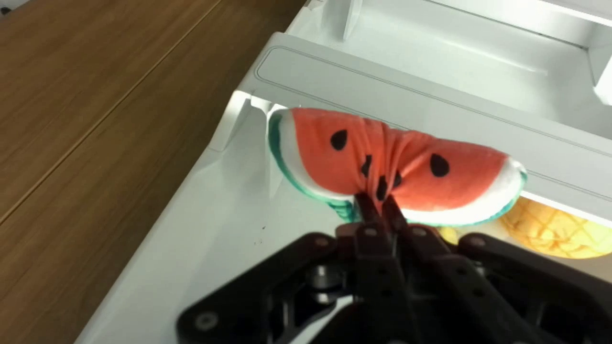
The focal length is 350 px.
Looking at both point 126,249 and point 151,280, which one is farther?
point 126,249

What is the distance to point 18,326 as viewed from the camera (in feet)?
1.422

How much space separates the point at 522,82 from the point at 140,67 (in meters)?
0.715

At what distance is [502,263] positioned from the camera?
10.9 centimetres

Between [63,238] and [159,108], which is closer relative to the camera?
[63,238]

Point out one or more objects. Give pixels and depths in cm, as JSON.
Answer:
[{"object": "watermelon plush toy", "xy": [392, 153], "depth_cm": 16.6}, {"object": "wooden panel", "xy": [95, 110], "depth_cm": 63.6}]

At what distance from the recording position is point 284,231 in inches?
15.65

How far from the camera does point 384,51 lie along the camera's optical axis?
597 mm

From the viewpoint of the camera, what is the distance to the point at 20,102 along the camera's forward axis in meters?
0.624

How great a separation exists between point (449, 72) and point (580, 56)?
7.51 inches

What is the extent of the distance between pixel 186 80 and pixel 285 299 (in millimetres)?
688

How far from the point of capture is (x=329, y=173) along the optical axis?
0.540 feet

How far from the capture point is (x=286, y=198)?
1.376ft

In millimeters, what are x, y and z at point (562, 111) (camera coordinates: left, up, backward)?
(-393, 94, -540)

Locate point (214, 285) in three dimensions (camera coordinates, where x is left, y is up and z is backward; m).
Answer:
(0.094, -0.115, -0.356)

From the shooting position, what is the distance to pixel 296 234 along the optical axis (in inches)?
15.68

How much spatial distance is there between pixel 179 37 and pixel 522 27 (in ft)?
2.202
